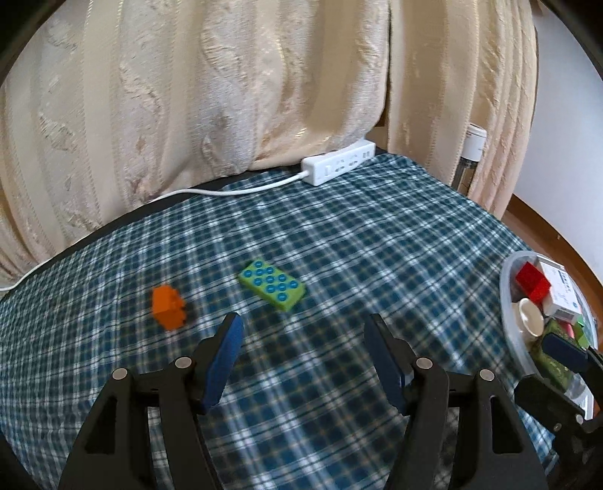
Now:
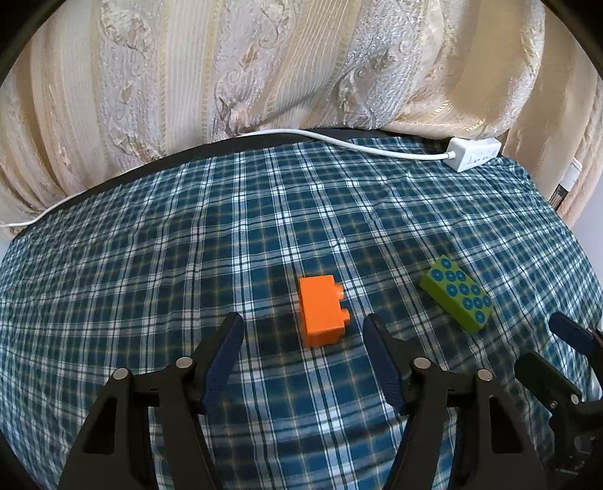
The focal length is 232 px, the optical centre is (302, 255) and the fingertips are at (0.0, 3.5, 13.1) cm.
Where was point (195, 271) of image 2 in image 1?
[118, 299]
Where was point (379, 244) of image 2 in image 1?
[220, 262]
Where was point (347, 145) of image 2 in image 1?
[217, 193]
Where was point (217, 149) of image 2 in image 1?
[134, 216]
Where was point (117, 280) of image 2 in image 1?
[79, 313]
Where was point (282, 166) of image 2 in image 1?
[171, 222]
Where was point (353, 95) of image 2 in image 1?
[214, 153]
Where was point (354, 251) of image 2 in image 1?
[202, 271]
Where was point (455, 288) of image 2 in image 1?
[261, 280]
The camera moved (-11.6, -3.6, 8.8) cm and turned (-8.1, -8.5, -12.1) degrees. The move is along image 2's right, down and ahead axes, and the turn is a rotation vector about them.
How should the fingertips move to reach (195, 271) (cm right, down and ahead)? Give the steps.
In image 1: (118, 299)
Lens distortion: large, but it has little effect on this depth
Corrected for the turn = (118, 299) rotated by (8.1, 8.5, 12.1) degrees = (168, 231)
Shift in y = 231 - 271 = -40 px
Pixels from centre = 231 - 255 = -24 px
Depth = (focal length × move down - pixels from centre × move ahead) / shift = (232 × (-3.6) - (-24) × 8.8) / (-40) = (-835.2 - (-211.2)) / (-40) = -624 / (-40) = 15.6 cm
Right of the camera ≈ -7.8 cm
Down from the camera ≈ 1.2 cm
From the fingertips = (right, down, depth) - fingertips = (-7.8, 1.2, 15.6) - (0.0, 3.5, 13.1) = (-7.8, -2.3, 2.5) cm
Between the fingers? no
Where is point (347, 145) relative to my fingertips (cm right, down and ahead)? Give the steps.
In image 1: (217, 193)
Lens distortion: too large to triangulate
Depth by eye ≈ 26.6 cm
Right of the camera ≈ 5.7 cm
Down from the camera ≈ -13.9 cm
From the fingertips = (right, down, depth) - fingertips = (5.7, -13.9, 26.6) - (0.0, 3.5, 13.1) = (5.7, -17.4, 13.5) cm
Between the fingers? no
